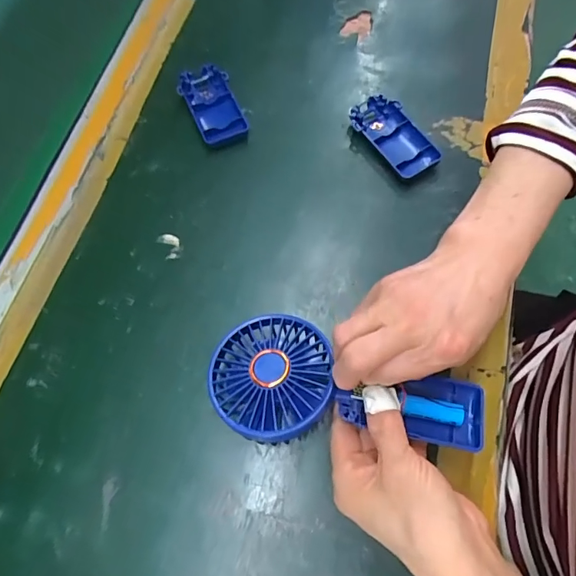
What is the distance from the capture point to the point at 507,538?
336mm

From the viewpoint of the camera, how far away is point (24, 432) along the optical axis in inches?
12.99

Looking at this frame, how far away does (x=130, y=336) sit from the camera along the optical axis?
14.08 inches

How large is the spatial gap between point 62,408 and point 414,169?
366mm

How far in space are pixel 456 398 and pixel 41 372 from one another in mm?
314

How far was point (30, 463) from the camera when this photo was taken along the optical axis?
32.2 centimetres

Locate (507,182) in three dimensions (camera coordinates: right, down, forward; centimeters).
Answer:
(14.4, -6.9, 28.6)

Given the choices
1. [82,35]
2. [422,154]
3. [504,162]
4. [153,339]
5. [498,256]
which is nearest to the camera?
[498,256]

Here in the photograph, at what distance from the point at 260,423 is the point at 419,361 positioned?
0.349ft

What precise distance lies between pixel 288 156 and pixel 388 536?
0.33 metres

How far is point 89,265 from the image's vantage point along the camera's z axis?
0.38 meters

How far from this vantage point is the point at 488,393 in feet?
1.06

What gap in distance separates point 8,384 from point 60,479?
0.09 metres

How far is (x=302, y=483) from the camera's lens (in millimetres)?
310

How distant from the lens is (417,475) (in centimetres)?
23.4

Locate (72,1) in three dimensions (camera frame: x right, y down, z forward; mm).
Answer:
(-334, -443, 675)

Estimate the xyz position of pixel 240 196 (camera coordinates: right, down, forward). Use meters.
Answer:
(-0.044, -0.085, 0.406)

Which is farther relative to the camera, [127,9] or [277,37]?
[127,9]

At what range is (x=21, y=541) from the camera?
305mm

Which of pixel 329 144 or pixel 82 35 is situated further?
pixel 82 35

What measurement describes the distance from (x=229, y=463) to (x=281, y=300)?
13.2 centimetres

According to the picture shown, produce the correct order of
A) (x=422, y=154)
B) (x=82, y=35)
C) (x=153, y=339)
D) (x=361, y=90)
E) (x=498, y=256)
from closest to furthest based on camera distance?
(x=498, y=256) → (x=153, y=339) → (x=422, y=154) → (x=361, y=90) → (x=82, y=35)

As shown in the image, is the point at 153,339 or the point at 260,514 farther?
the point at 153,339
